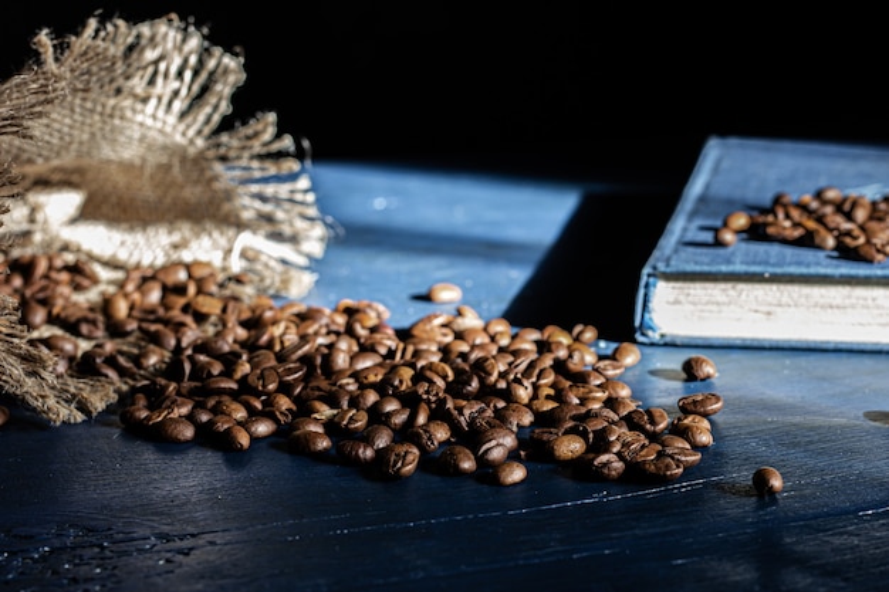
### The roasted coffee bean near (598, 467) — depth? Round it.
Close to 43 centimeters.

